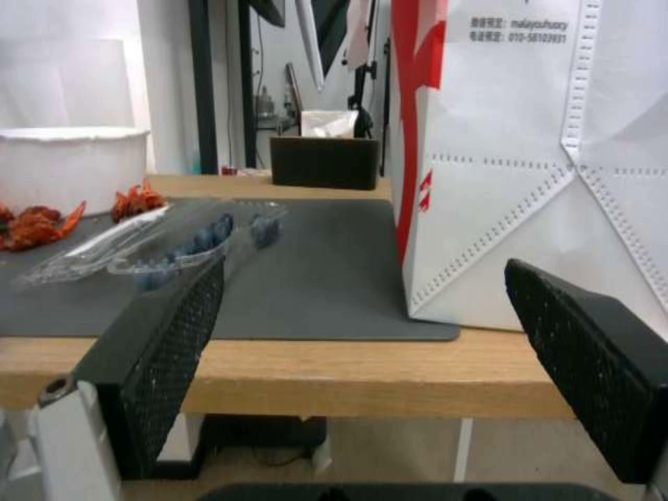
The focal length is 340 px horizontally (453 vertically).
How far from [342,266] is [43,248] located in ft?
1.144

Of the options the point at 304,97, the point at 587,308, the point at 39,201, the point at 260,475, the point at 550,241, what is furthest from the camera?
the point at 304,97

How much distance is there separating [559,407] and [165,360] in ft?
0.759

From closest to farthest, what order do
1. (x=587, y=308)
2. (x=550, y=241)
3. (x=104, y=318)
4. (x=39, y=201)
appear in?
(x=587, y=308) < (x=550, y=241) < (x=104, y=318) < (x=39, y=201)

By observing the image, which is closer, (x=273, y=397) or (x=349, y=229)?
(x=273, y=397)

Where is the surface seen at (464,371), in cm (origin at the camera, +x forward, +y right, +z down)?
(21.9, 8.4, 5.8)

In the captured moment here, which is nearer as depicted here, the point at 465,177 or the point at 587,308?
the point at 587,308

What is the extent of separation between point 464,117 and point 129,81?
819 millimetres

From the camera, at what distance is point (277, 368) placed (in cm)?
21.9

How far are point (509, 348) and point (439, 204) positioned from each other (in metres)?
0.094

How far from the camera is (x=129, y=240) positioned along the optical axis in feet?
1.251

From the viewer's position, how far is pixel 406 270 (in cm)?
28.0

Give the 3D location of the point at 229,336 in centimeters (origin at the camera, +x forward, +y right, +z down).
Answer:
(24.6, -7.7, 4.6)

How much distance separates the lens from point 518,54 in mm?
190

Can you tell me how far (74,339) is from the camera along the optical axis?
0.235 metres

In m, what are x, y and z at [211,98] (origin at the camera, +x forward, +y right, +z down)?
(0.962, -0.350, -0.328)

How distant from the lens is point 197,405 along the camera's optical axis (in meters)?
0.214

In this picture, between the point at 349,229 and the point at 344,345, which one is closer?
the point at 344,345

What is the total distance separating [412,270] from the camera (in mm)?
254

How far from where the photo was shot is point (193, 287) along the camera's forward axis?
3.81 inches

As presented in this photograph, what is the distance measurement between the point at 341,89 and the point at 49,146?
2.401 m

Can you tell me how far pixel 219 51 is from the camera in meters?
1.083

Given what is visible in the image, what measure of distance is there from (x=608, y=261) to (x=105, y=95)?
94.2 centimetres
